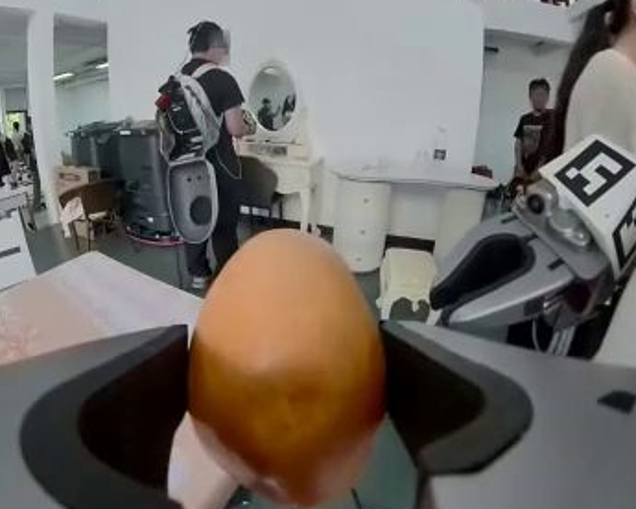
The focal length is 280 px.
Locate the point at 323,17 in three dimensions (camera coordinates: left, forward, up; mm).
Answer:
(-88, 1713, 1872)

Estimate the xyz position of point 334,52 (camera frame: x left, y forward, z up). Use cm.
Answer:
(-16.7, 183.9, 159.1)

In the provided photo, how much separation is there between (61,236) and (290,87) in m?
2.668

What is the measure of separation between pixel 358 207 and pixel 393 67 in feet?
3.846

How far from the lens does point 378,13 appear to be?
163.5 centimetres

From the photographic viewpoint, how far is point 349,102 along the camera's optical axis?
2.010 metres

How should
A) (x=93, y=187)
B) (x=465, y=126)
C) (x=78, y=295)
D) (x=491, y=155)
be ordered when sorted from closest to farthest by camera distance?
(x=78, y=295) → (x=93, y=187) → (x=465, y=126) → (x=491, y=155)

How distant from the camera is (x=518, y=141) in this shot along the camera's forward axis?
7.717 ft

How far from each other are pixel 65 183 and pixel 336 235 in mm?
2498

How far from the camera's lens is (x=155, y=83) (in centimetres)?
220.2

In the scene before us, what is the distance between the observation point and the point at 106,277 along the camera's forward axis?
58.6 cm

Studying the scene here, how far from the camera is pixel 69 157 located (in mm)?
2127

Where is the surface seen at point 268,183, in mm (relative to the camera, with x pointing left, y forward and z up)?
(376, 2028, 533)

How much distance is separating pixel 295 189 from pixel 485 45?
12.397ft

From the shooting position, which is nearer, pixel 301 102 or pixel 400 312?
pixel 400 312

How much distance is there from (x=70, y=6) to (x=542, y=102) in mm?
4853

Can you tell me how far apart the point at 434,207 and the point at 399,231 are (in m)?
0.362

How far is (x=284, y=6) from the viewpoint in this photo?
67.22 inches

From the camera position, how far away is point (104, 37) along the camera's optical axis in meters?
2.329

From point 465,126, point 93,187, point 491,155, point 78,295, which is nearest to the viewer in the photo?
point 78,295

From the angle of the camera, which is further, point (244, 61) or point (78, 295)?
point (244, 61)

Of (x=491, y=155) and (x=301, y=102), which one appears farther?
(x=491, y=155)

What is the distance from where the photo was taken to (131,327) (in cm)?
46.7
